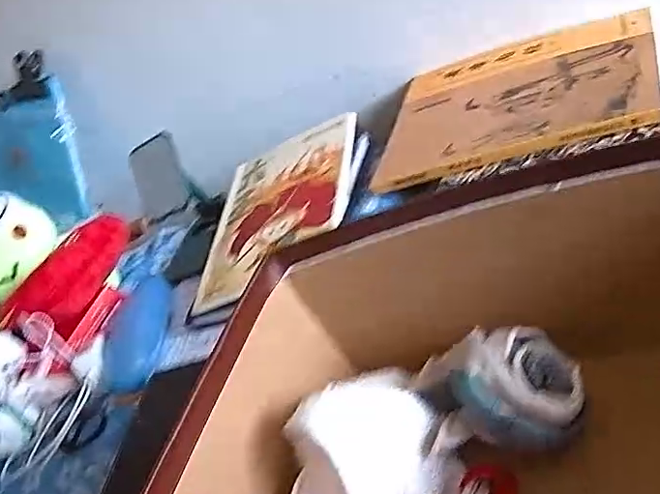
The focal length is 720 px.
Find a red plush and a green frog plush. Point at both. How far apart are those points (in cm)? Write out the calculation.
Red plush: pixel (71, 277), depth ≈ 73.4 cm
Green frog plush: pixel (8, 253), depth ≈ 77.6 cm
Difference across the image ≈ 9.6 cm
Depth difference = 77.6 - 73.4 = 4.2 cm
Total distance = sqrt(difference across the image^2 + depth difference^2) = sqrt(9.6^2 + 4.2^2) = 10.5 cm
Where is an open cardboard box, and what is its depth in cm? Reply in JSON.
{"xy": [621, 257], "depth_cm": 30.3}
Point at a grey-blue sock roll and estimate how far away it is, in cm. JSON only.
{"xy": [525, 384], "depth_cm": 29.7}
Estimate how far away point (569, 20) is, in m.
0.576
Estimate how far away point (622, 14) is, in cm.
54.4
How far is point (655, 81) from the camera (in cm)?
45.8
